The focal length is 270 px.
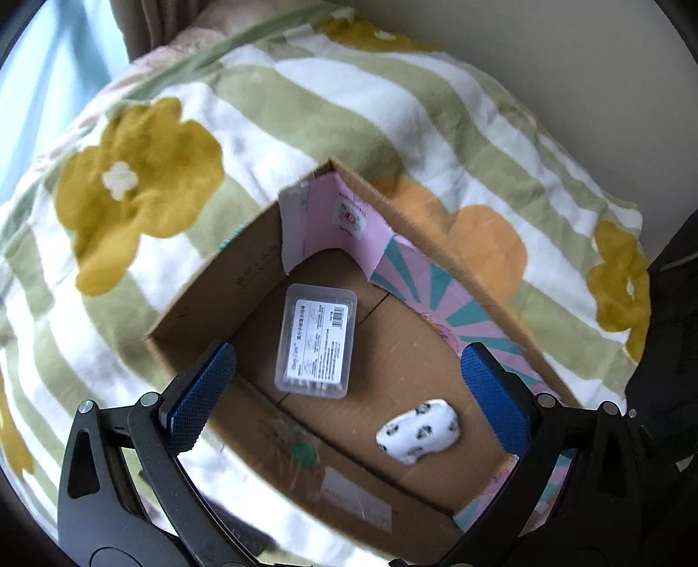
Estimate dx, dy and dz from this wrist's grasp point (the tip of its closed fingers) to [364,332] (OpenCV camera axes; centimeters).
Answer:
(1.4, 2.3, 10.5)

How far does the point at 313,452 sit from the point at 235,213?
0.678 feet

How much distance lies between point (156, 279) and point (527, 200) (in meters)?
0.427

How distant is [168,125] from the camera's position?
0.232 m

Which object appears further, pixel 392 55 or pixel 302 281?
pixel 392 55

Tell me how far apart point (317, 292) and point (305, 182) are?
0.087 m

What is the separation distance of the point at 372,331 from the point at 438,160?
0.205 m

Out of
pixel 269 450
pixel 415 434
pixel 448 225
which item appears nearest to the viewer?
pixel 269 450

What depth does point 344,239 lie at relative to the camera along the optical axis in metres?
0.229

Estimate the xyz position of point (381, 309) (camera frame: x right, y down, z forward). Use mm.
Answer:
(30, 38, 242)

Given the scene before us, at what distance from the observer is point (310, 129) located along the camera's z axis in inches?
9.49

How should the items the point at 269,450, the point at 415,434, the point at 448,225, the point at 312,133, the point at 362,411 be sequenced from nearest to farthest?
the point at 269,450 < the point at 415,434 < the point at 362,411 < the point at 312,133 < the point at 448,225

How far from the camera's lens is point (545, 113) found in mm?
409

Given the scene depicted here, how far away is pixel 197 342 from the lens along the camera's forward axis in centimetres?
17.4

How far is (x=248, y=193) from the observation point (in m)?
0.223

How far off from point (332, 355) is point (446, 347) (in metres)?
0.111

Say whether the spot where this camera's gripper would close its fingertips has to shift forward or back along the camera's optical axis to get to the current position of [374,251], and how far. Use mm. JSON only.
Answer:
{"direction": "forward", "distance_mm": 70}

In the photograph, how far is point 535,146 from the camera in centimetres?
31.8

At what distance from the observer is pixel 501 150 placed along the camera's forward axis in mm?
304

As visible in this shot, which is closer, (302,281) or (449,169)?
(302,281)

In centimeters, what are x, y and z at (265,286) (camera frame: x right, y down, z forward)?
(-6.9, 1.5, 21.3)

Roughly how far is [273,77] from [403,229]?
0.853 ft

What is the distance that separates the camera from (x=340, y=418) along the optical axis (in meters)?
0.212

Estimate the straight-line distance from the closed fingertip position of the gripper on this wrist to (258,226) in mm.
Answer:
89

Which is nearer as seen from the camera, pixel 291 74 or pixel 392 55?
pixel 291 74

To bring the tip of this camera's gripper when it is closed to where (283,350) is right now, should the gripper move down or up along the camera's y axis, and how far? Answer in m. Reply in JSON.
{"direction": "down", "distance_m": 0.028}

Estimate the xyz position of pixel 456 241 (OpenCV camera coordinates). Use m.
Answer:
(0.119, -0.029, 0.280)
